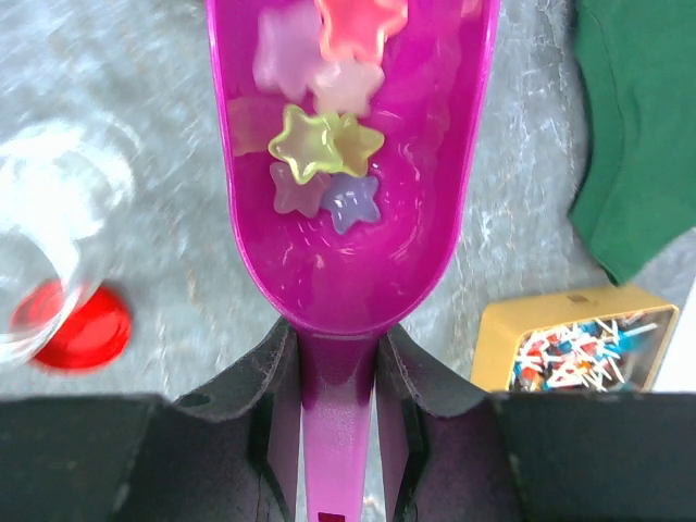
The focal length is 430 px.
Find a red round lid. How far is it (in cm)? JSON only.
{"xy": [92, 336], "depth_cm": 27.7}
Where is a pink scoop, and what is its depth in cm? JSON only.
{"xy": [344, 288], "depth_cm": 11.3}
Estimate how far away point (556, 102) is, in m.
0.327
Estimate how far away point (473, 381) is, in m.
0.415
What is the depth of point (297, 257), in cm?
11.3
